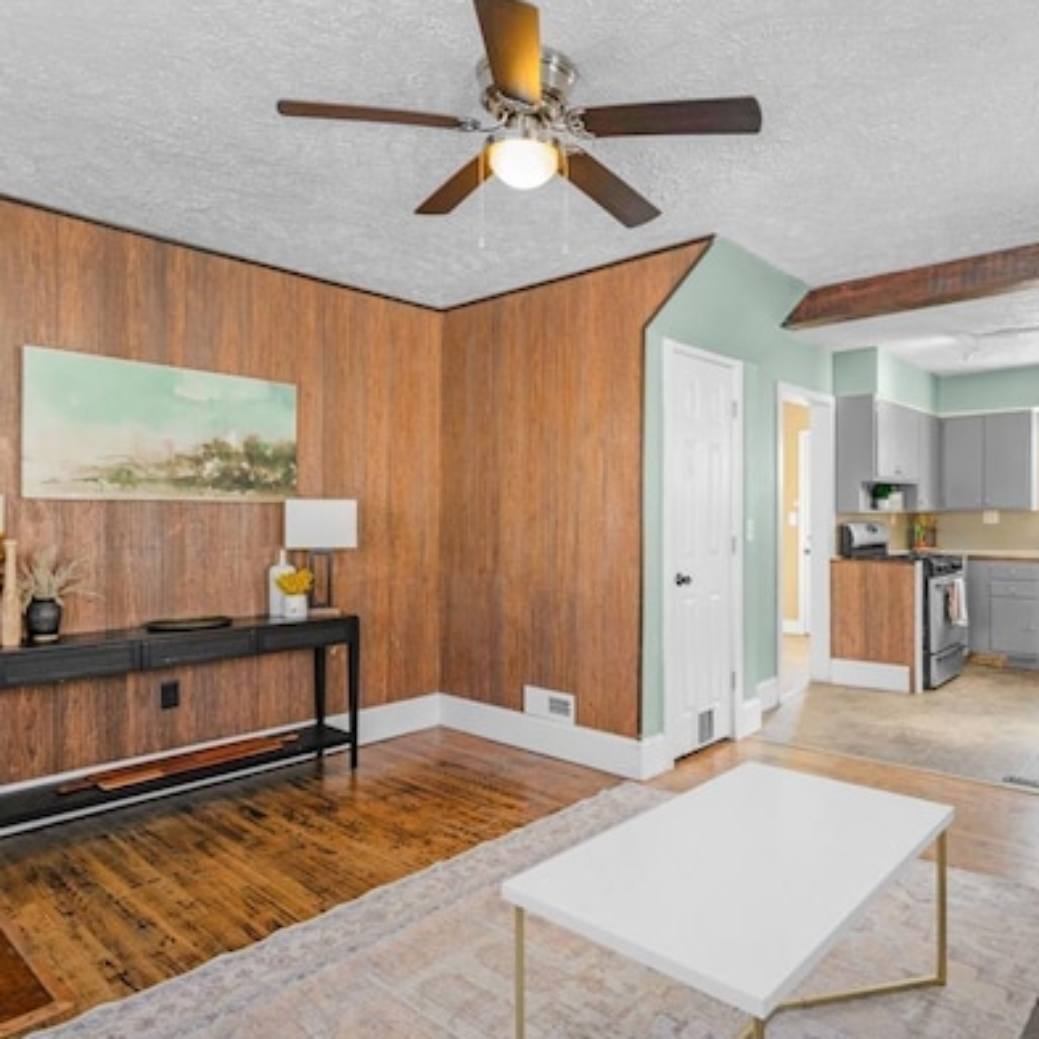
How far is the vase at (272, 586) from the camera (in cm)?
397.1
